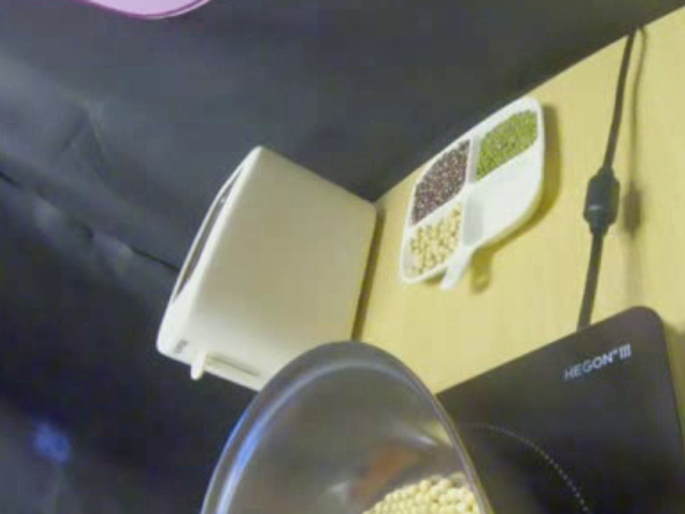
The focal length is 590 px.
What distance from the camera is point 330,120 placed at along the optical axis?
1.838ft

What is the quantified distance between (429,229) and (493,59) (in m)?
0.17

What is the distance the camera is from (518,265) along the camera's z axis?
374 mm

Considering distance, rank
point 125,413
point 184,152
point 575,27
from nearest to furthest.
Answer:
point 575,27
point 184,152
point 125,413

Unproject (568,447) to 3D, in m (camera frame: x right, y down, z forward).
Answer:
(0.088, 0.087, 0.204)

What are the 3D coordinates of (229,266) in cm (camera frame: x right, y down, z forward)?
(-9.9, 0.6, 48.8)

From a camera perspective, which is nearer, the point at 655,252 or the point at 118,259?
the point at 655,252

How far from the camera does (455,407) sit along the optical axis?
0.28 meters

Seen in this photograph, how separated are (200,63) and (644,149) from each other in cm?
41.7

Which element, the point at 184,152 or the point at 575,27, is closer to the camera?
the point at 575,27

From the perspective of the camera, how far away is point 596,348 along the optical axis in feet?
0.71

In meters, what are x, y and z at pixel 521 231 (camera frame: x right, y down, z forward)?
(0.125, -0.022, 0.390)

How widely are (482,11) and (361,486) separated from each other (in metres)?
0.40

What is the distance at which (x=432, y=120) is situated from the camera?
535mm

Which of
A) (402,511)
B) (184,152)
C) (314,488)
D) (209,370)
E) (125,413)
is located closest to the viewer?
(402,511)

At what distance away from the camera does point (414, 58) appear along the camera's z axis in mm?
481

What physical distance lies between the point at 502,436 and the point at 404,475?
55 mm

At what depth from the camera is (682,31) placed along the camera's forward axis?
362mm

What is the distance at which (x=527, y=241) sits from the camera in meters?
0.38

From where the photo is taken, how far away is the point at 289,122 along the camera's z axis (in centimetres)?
57.2

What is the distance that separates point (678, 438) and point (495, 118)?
391 mm

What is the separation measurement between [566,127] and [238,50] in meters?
0.31

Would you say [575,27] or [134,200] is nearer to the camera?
[575,27]
